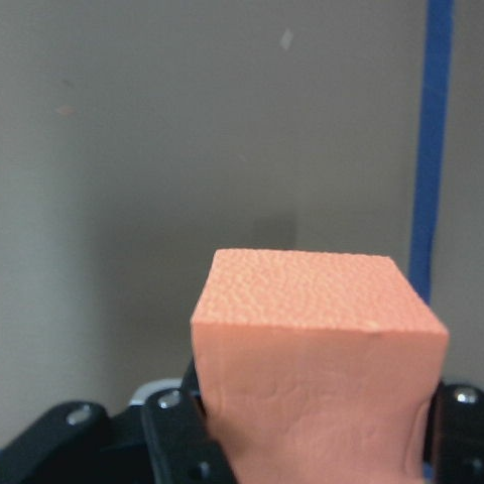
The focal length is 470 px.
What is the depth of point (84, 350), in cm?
22.6
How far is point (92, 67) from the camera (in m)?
0.197
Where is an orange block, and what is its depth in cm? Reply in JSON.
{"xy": [320, 348], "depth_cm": 10.4}
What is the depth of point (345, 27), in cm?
19.1
